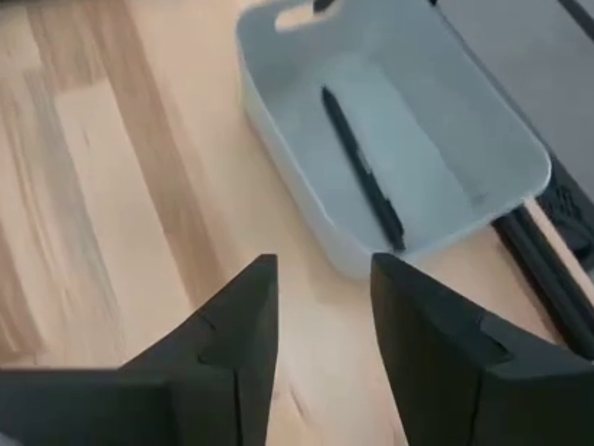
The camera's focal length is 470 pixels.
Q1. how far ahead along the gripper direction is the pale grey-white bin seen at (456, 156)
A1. 9.6 inches

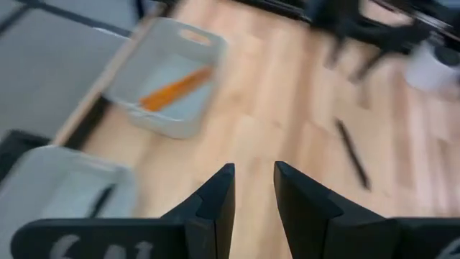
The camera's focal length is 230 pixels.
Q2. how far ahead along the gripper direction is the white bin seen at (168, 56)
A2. 16.2 inches

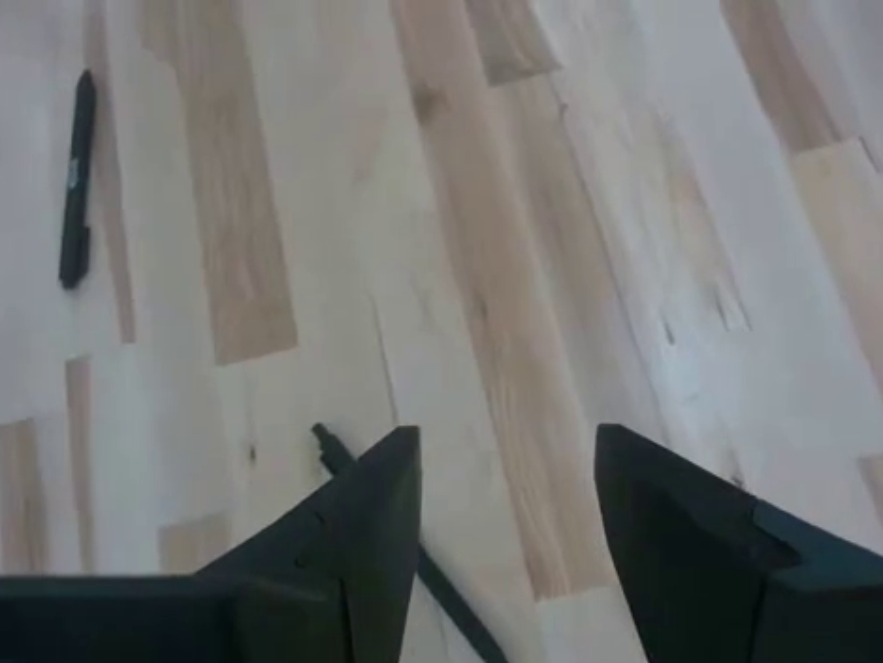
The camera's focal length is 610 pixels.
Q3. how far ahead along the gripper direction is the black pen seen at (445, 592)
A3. 4.8 inches

